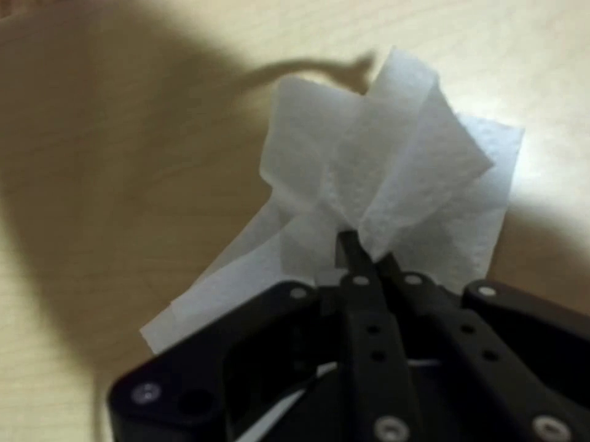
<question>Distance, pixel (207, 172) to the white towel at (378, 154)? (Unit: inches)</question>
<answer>3.2</answer>
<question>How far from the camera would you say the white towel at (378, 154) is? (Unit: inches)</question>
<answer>6.5</answer>
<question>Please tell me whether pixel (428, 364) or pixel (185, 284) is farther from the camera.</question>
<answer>pixel (185, 284)</answer>
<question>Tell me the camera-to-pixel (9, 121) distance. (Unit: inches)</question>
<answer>9.7</answer>
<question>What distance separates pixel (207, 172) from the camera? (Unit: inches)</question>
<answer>8.1</answer>
